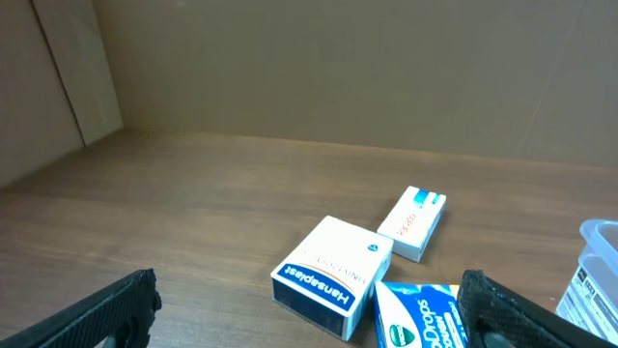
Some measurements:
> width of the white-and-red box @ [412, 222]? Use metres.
0.054 m.
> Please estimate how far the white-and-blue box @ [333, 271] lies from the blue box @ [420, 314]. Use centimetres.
8.0 cm.
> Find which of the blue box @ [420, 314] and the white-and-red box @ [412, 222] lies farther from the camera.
The white-and-red box.
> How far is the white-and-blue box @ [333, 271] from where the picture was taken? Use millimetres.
283 mm.
